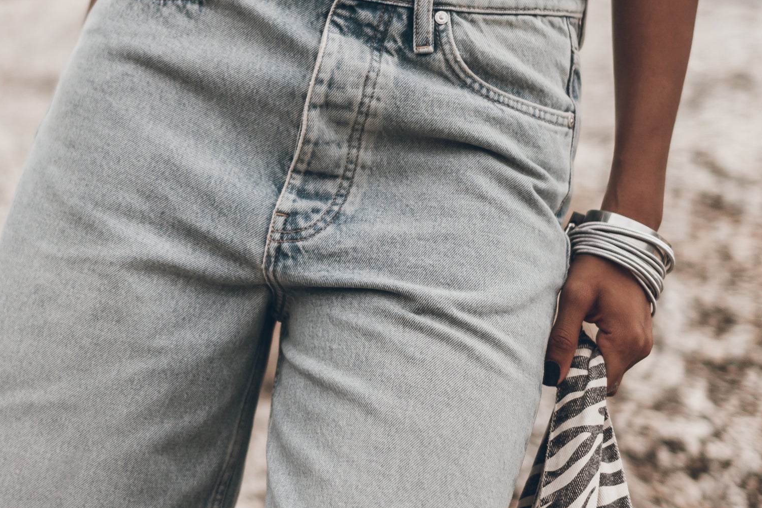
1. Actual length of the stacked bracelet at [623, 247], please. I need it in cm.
Approximately 7.9 centimetres.
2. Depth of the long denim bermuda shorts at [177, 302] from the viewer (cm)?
Around 95.0 centimetres.
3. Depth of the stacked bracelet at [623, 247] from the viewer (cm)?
The camera is 97.5 centimetres from the stacked bracelet at [623, 247].
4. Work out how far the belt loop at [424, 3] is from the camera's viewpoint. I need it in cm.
Roughly 91.6 centimetres.
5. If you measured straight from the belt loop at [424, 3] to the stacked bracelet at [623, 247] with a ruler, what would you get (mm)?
231 millimetres
